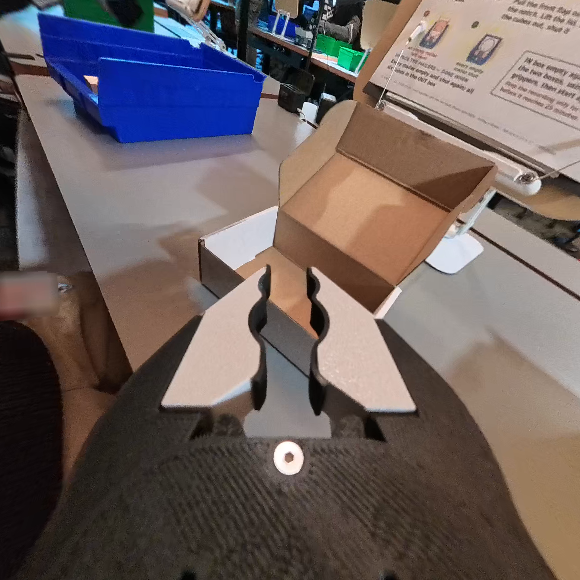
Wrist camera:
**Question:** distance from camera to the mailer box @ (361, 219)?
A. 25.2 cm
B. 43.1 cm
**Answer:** A.

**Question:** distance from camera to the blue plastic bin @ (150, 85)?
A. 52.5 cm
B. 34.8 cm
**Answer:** B.

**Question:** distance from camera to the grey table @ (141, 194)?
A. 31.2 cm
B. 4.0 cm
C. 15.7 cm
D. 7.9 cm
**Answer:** A.

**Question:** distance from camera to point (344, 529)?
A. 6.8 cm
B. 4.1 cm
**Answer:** B.

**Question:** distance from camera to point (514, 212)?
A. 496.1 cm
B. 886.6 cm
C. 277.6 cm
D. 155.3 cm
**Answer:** C.

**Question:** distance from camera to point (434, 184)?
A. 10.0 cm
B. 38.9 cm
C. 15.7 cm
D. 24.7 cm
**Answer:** D.

